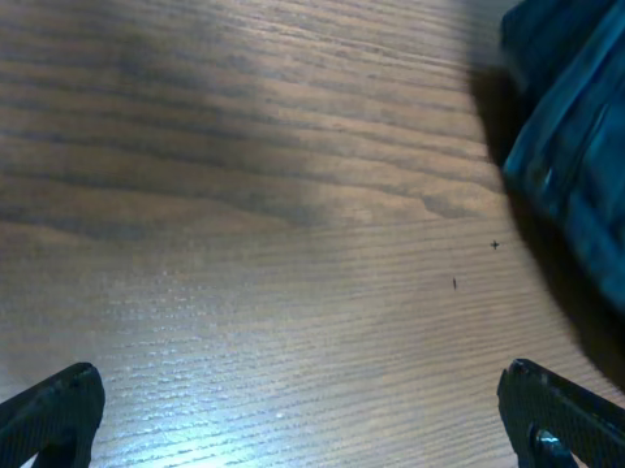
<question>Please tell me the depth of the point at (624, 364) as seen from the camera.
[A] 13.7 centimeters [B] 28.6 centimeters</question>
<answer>B</answer>
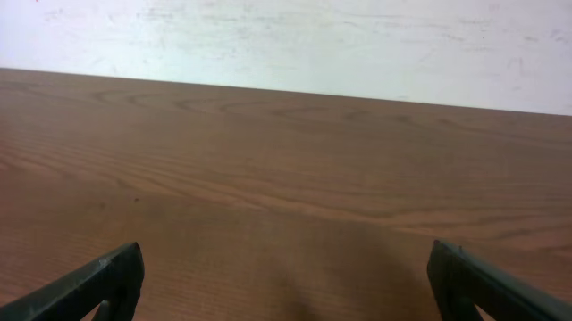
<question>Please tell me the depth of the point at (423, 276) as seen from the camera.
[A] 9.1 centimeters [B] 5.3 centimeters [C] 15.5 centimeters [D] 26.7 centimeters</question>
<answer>D</answer>
